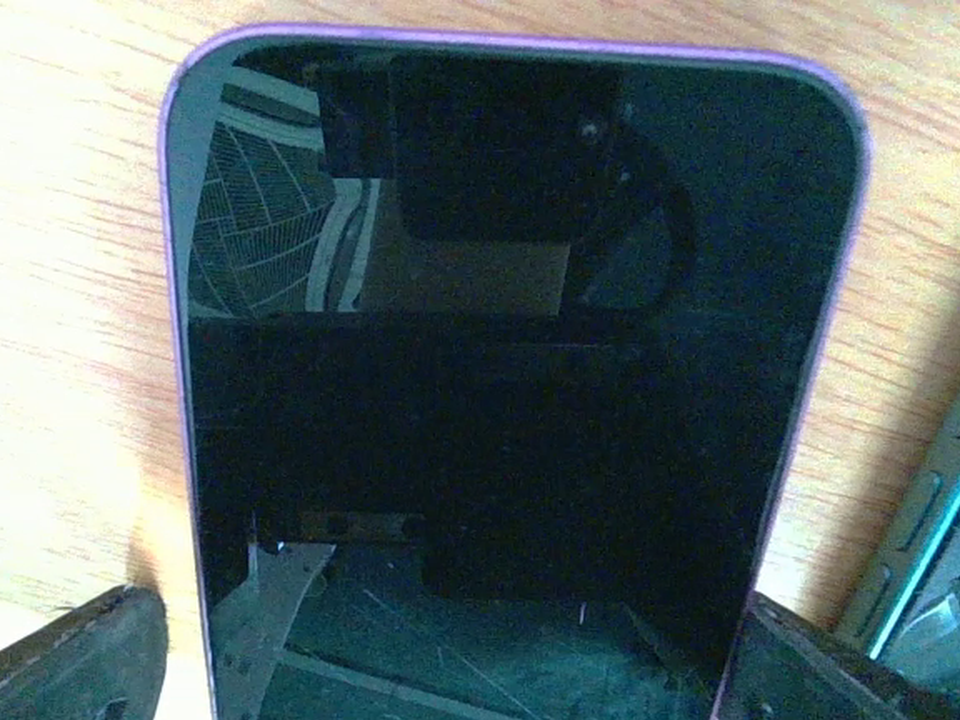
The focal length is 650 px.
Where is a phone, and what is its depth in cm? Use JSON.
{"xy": [505, 284], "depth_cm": 7.2}
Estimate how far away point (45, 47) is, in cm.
7.1
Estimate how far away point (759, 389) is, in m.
0.075
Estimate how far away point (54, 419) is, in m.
0.086
